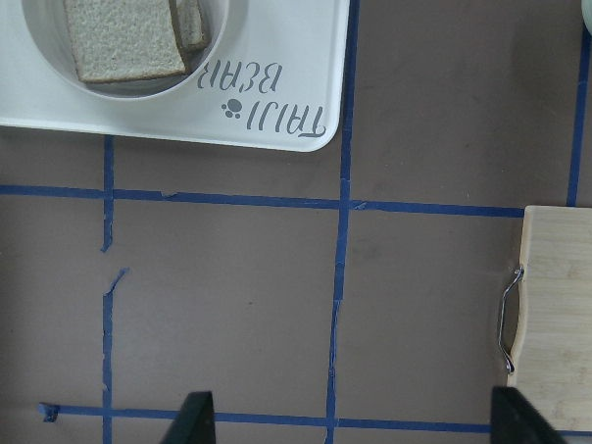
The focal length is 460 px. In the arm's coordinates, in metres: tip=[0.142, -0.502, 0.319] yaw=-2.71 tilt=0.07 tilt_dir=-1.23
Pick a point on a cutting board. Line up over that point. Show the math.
Cutting board: at (569, 350)
Going straight down, the gripper lands at: (326, 277)
Error right in the image ≈ 0.253 m
Error up in the image ≈ -0.082 m
Image right, in the arm's axes = (cos(yaw), sin(yaw)) = (cos(-2.71), sin(-2.71)) = (-0.908, -0.418)
Image up, in the arm's axes = (-sin(yaw), cos(yaw)) = (0.418, -0.908)
Move = error right × image right + error up × image up = 0.253 × (-0.908, -0.418) + (-0.082) × (0.418, -0.908) = (-0.264, -0.031) m
Goal = tip + move = (0.142, -0.502) + (-0.264, -0.031) = (-0.122, -0.533) m
Length of the move = √((-0.264)² + (-0.031)²) = 0.266 m
Lined up to begin with (within 0.02 m)? 0.266 ≥ 0.02, so no
